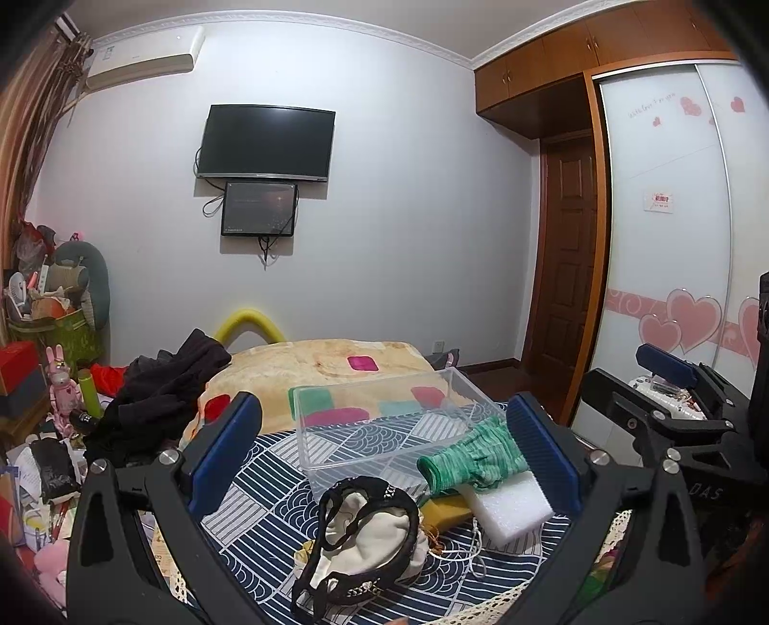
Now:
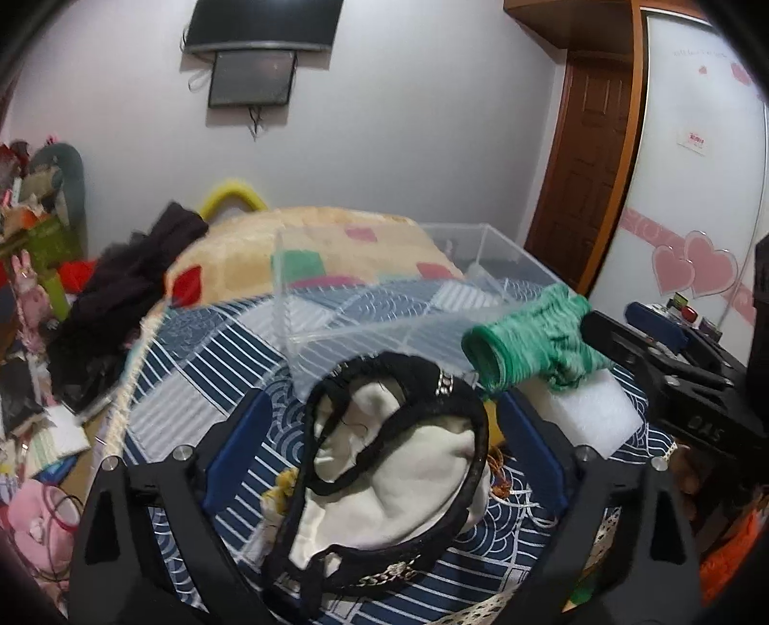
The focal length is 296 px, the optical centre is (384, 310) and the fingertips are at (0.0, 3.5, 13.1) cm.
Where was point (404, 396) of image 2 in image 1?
[368, 498]
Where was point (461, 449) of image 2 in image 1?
[400, 524]
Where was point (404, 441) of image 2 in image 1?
[369, 520]
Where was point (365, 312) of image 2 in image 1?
[361, 444]
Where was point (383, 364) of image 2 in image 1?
[359, 483]
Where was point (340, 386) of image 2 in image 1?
[337, 493]
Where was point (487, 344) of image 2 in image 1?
[427, 468]
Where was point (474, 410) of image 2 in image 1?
[407, 505]
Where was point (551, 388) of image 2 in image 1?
[475, 489]
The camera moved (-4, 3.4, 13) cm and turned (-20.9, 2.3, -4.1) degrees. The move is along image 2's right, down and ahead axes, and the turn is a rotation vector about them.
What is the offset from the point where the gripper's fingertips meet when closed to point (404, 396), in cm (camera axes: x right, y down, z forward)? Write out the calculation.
Match in image 1: (368, 498)
Lens distortion: too large to triangulate
Estimated depth ≈ 12.2 cm
Right of the camera ≈ 0.8 cm
Down from the camera ≈ 3.7 cm
From the fingertips = (right, down, depth) - fingertips = (0.8, 3.7, 12.2) - (0.0, 3.5, 13.1) = (0.8, 0.2, -0.9) cm
Would the fingertips close on that exact spot? yes
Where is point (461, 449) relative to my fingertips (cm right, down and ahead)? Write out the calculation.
Match in image 1: (400, 524)
Lens distortion: too large to triangulate
Estimated depth ≈ 11.6 cm
Right of the camera ≈ 3.3 cm
Down from the camera ≈ 6.1 cm
From the fingertips = (right, down, depth) - fingertips = (3.3, 6.1, 11.6) - (0.0, 3.5, 13.1) = (3.3, 2.6, -1.5) cm
Would the fingertips close on that exact spot? no
